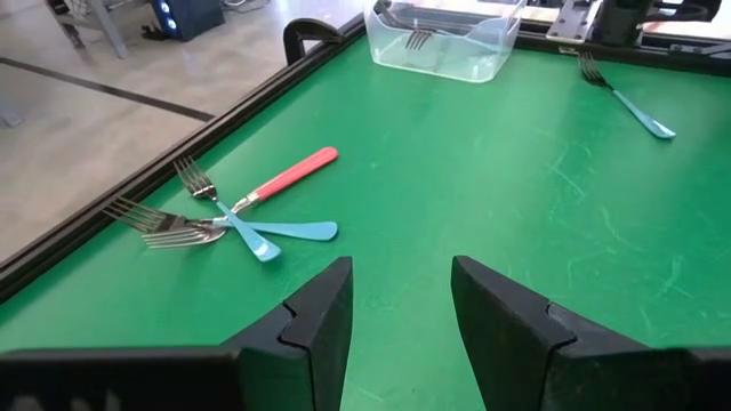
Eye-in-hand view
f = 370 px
The camera sees the spot at (72, 152) at a depth of 204.1 cm.
The camera sees the spot at (609, 206) at a depth of 31.7 cm.
The camera sees the spot at (626, 126) at a depth of 39.5 cm.
The camera sees the spot at (267, 97) at a depth of 48.1 cm.
The camera sees the spot at (137, 110) at a depth of 232.1 cm.
The camera sees the spot at (233, 257) at a depth of 30.8 cm.
